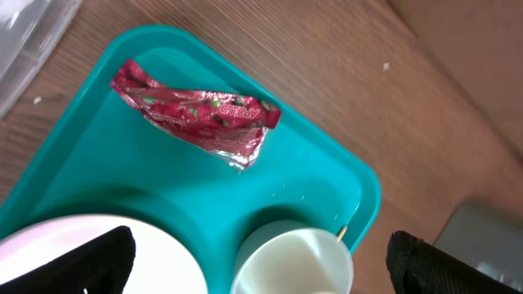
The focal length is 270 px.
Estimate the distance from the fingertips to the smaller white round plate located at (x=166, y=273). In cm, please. Approx. 18.4 centimeters
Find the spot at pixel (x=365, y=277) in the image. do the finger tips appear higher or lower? Higher
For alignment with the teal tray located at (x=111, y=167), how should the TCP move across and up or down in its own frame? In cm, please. Left 12.6 centimeters; down 4.0 centimeters
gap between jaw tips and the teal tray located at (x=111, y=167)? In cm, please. Approx. 17.9 centimeters
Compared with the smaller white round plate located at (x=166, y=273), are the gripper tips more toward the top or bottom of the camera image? Top
